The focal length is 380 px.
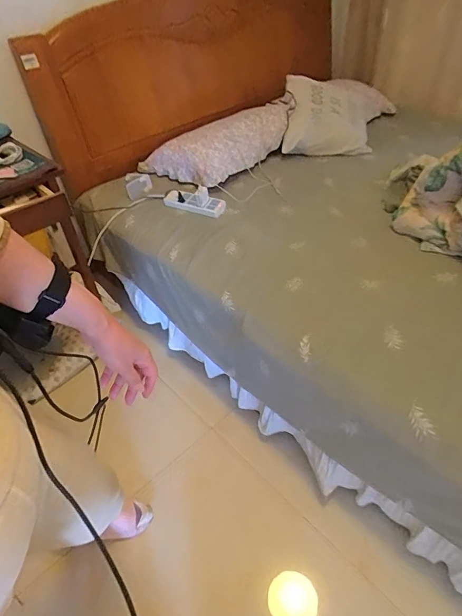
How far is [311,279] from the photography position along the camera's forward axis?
3.721 ft

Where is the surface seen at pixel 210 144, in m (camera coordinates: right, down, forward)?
(-0.087, -0.681, 1.599)

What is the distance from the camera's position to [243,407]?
126.7cm

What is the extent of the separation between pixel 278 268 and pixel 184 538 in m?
0.825

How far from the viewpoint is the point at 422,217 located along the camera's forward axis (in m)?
1.102

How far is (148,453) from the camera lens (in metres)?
1.305

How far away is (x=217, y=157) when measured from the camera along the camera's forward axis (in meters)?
1.482

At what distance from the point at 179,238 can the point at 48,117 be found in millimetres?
632

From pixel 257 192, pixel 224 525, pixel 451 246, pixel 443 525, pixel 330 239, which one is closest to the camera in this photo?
pixel 443 525

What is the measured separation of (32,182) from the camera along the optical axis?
1.075 m

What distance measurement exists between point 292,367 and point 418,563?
21.83 inches

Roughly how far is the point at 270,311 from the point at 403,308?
0.349 metres

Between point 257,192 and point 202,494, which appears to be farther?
point 257,192

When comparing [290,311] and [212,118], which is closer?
[290,311]

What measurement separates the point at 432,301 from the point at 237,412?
69.5 cm

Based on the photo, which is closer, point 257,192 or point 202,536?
point 202,536

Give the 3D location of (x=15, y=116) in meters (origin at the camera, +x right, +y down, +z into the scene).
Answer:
(-0.715, -0.635, 1.273)

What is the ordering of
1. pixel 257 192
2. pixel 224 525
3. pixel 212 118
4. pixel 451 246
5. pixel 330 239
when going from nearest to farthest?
pixel 451 246 < pixel 224 525 < pixel 330 239 < pixel 257 192 < pixel 212 118

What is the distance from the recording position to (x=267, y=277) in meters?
1.130

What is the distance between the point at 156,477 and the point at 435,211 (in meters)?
1.164

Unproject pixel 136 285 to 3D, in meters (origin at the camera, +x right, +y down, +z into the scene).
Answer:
(-0.367, -0.087, 1.496)

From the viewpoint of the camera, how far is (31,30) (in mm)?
1233

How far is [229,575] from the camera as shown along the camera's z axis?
1.032m
